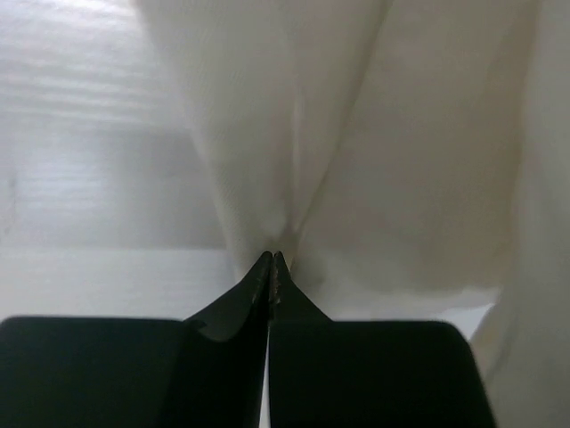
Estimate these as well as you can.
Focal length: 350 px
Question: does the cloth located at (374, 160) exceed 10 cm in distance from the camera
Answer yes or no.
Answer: Yes

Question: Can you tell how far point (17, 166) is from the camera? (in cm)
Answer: 11 cm

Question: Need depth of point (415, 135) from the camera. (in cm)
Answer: 14 cm

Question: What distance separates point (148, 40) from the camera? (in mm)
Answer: 102 mm

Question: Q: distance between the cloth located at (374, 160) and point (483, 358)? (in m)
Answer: 0.17 m

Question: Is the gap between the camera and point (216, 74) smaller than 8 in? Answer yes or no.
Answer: Yes

